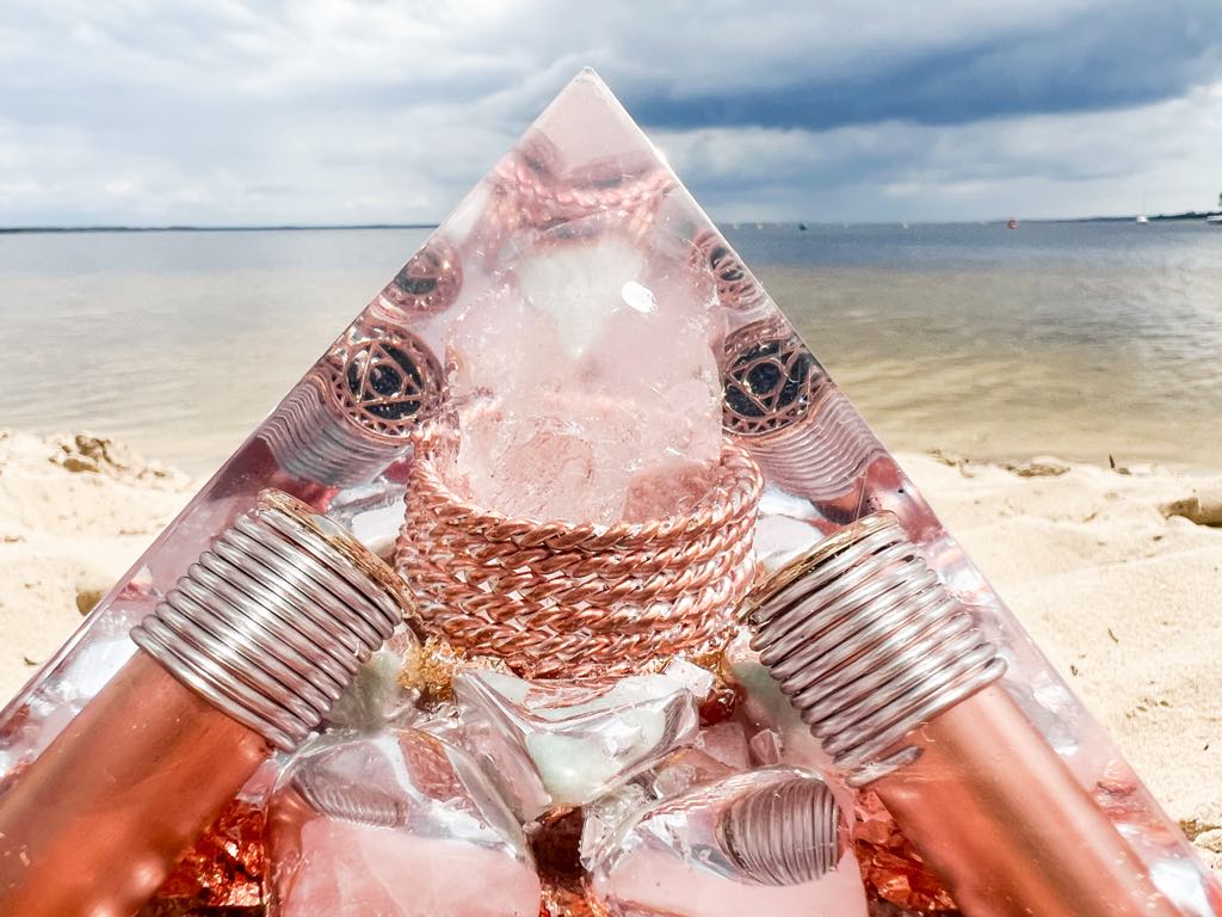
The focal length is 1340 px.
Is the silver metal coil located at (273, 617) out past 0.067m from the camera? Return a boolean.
true

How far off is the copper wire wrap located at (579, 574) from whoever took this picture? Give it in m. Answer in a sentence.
The range from the camera to the copper wire wrap located at (579, 574) is 0.092m.

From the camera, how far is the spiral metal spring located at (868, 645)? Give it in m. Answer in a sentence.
From the look of it, the spiral metal spring located at (868, 645) is 0.085m from the camera.

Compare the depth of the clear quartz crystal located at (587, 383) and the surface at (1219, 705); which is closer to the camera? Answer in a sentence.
Comparing the clear quartz crystal located at (587, 383) with the surface at (1219, 705), the nearer to the camera is the clear quartz crystal located at (587, 383).

